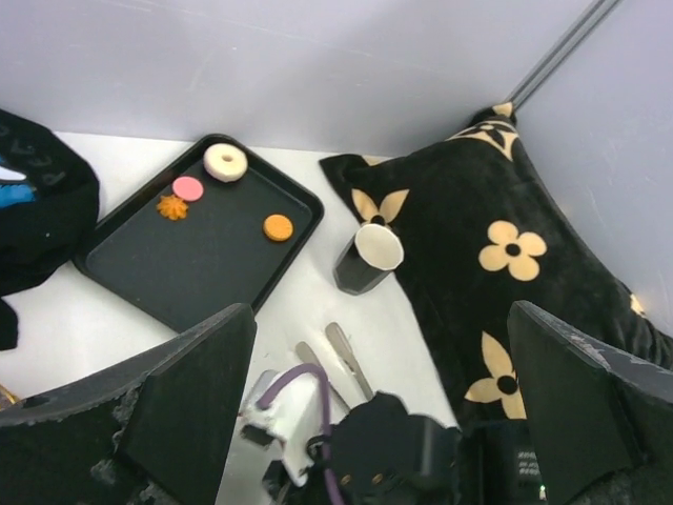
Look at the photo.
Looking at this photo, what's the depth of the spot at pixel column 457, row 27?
~73.7 cm

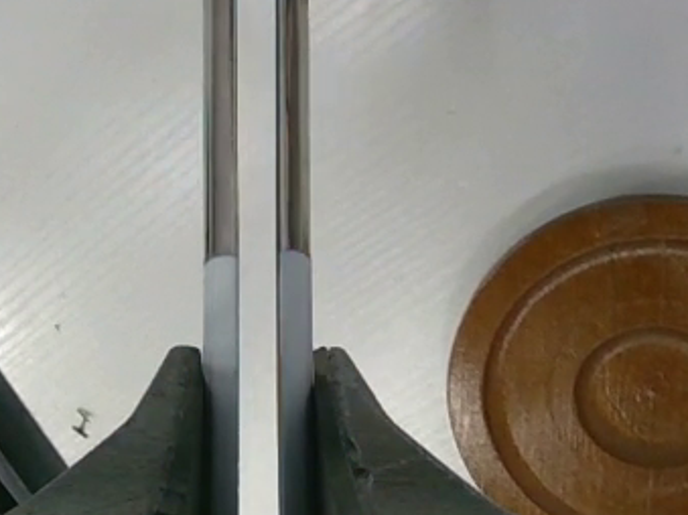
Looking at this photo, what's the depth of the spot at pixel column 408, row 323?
~26.5 cm

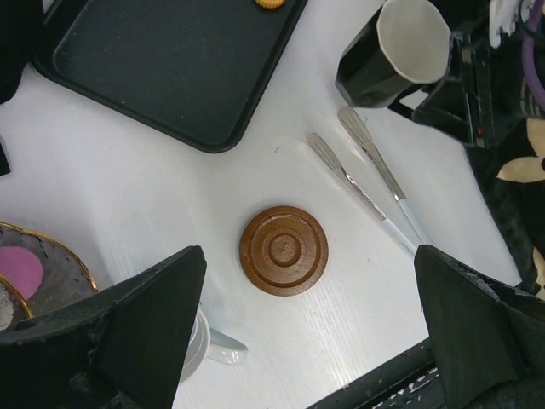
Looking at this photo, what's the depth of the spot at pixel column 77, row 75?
~43.8 cm

